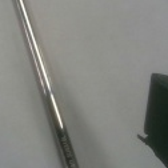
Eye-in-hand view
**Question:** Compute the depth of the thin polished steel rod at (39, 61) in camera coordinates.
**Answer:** 15.8 centimetres

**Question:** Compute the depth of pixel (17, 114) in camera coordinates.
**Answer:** 15.3 centimetres

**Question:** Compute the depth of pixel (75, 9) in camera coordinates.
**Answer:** 16.5 centimetres

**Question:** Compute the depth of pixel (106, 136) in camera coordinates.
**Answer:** 16.0 centimetres

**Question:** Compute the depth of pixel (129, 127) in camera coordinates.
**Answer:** 16.3 centimetres

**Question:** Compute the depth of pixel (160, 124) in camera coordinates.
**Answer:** 9.7 centimetres

